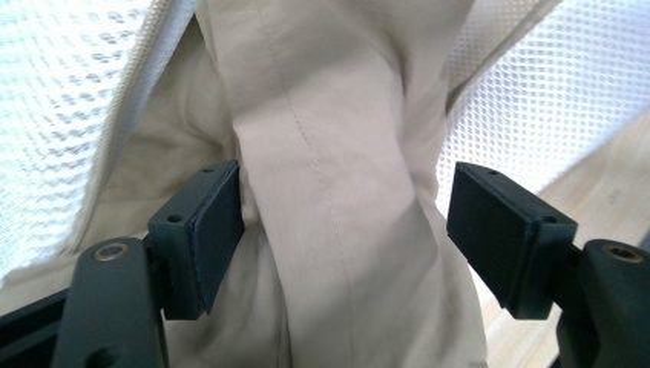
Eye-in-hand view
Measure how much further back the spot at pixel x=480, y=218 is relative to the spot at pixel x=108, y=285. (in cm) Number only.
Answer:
2.7
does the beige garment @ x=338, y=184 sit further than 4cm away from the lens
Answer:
Yep
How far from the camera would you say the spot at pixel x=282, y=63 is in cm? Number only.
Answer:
9.3
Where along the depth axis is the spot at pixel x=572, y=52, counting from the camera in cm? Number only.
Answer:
16.2
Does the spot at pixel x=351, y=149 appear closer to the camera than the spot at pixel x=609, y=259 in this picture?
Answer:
Nope
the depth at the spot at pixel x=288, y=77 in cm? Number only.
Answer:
9.3
